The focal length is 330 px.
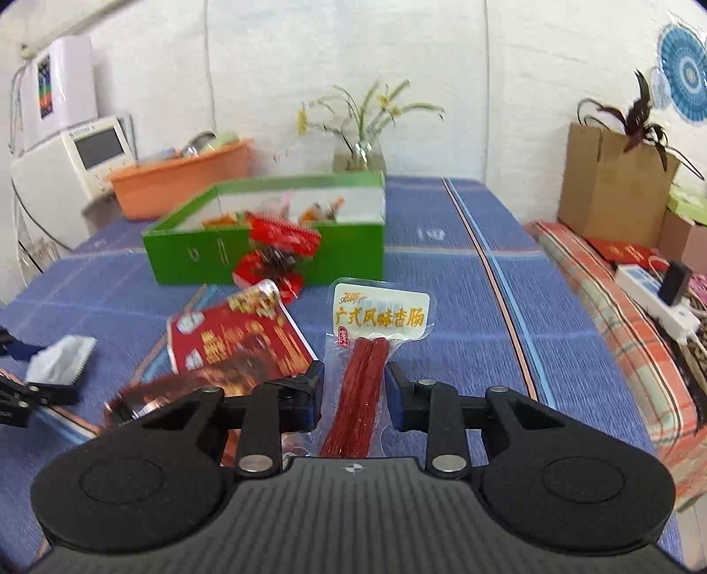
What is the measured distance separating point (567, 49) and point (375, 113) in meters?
0.508

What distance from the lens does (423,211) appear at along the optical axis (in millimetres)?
525

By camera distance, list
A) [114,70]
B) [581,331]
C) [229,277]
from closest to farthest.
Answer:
[581,331] < [229,277] < [114,70]

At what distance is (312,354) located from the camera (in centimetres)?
24.6

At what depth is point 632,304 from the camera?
1.293 feet

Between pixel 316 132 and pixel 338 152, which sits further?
pixel 316 132

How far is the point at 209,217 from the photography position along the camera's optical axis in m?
0.481

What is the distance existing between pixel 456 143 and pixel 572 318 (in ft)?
1.790

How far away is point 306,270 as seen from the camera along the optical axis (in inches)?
12.85

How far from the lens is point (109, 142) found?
2.158 feet

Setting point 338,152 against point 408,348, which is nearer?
point 408,348

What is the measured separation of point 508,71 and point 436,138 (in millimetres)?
247

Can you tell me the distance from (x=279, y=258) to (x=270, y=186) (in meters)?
0.232

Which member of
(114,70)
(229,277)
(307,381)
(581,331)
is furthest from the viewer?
(114,70)

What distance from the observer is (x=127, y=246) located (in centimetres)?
48.3

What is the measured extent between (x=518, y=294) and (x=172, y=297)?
1.241 feet

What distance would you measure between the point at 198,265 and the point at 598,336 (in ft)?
1.363

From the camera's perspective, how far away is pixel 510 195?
0.722 meters

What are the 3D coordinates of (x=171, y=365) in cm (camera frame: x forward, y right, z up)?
(24.5, -15.6, -6.7)

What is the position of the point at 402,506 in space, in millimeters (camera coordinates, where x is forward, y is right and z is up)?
(43, 7, -35)

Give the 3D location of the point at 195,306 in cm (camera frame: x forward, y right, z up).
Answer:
(31.8, -16.7, -2.1)

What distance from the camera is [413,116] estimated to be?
2.171ft
